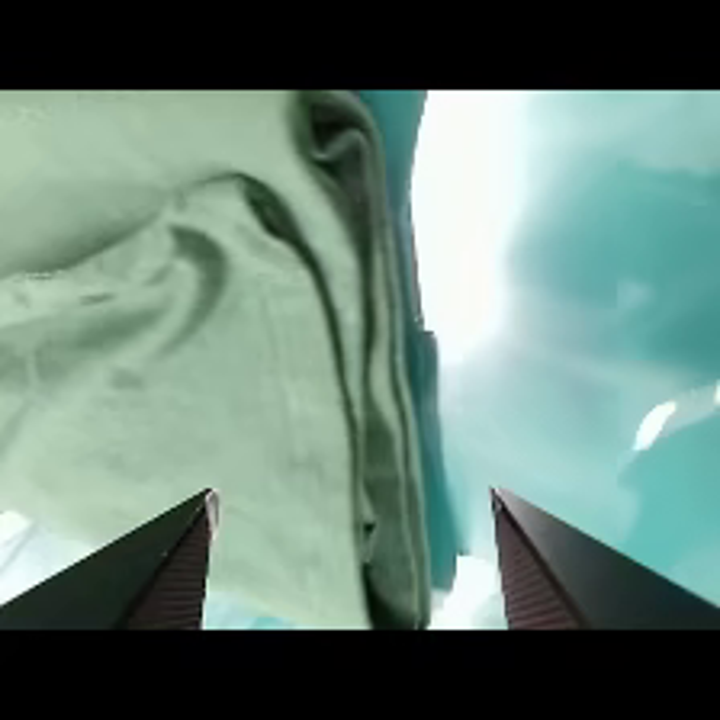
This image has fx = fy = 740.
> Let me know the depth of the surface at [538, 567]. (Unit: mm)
Its depth is about 145 millimetres.
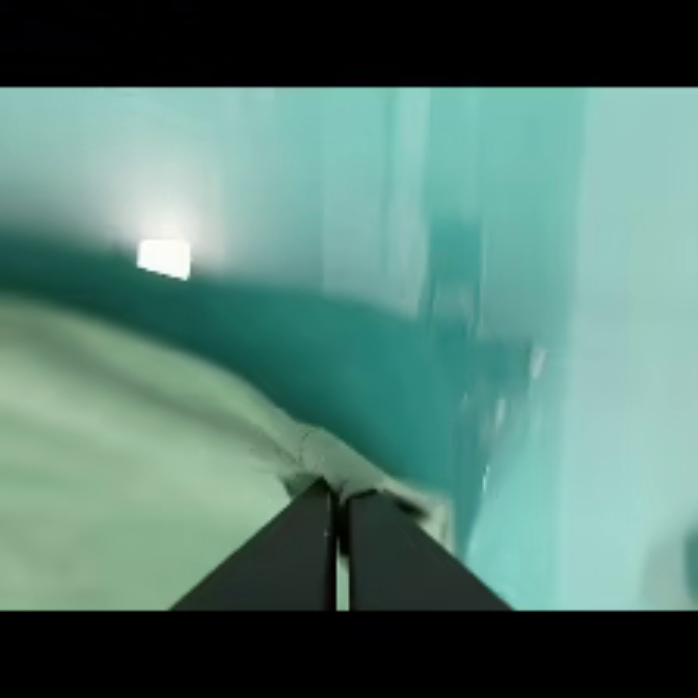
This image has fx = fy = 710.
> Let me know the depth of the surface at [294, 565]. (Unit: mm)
Its depth is about 118 millimetres.
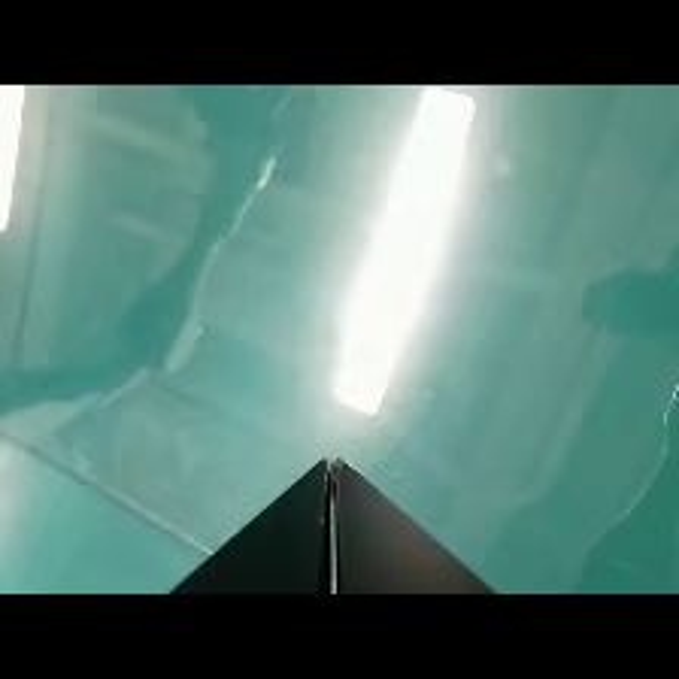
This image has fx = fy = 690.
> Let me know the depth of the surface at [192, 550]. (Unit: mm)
Its depth is about 547 millimetres.
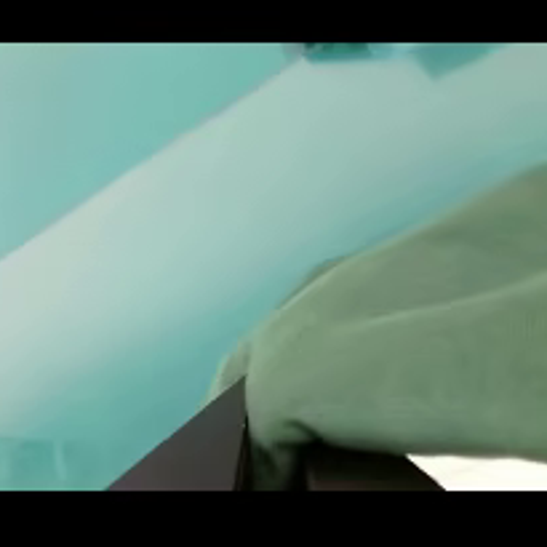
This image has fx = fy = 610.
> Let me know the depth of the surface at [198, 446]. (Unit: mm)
Its depth is about 119 millimetres.
